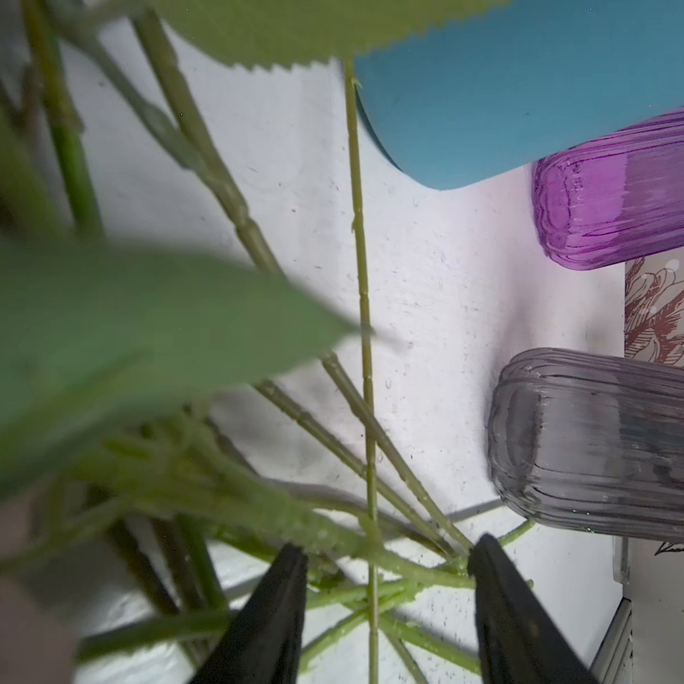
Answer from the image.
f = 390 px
How far ahead along the tool axis is the stem at x=66, y=124 from the TCP (m)? Digits only.
0.030

Should the end effector go left or right so it's aligned with the stem at x=66, y=124?
left

Report the stem at x=66, y=124's offset above or below the gripper's aim line in the gripper's own frame. Use m. Digits only. Positive means up.
0.088

